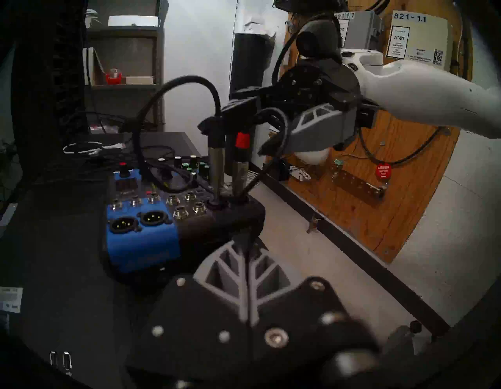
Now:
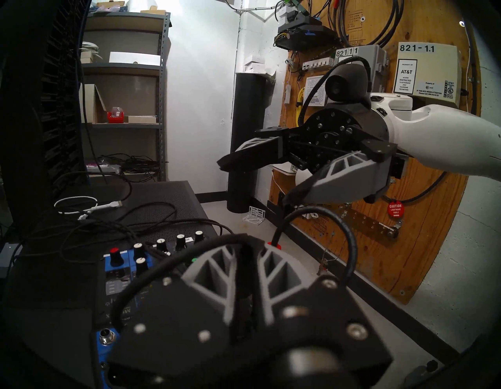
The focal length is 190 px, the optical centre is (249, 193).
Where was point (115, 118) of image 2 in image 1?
[113, 79]
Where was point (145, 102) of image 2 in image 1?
[143, 63]
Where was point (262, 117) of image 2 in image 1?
[261, 80]
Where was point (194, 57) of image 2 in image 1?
[193, 18]
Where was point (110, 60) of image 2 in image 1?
[109, 24]
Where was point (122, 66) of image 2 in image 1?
[120, 29]
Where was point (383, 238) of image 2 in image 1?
[369, 199]
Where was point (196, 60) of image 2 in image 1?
[195, 21]
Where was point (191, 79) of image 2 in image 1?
[188, 40]
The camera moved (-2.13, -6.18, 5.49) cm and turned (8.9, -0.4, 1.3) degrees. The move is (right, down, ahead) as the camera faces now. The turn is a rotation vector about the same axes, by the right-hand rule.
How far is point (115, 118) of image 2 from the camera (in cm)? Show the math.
In image 1: (113, 79)
Lens distortion: too large to triangulate
Depth ≈ 112.1 cm
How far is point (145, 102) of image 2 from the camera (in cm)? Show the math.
In image 1: (143, 63)
Lens distortion: too large to triangulate
Depth ≈ 140.3 cm
